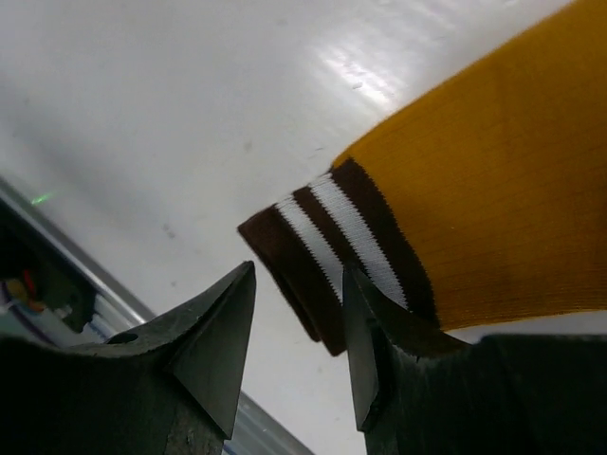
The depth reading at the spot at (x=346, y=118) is 13.0 centimeters.
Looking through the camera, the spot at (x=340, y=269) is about 15.4 centimeters away.
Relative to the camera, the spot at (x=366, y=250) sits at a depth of 14.7 centimeters.
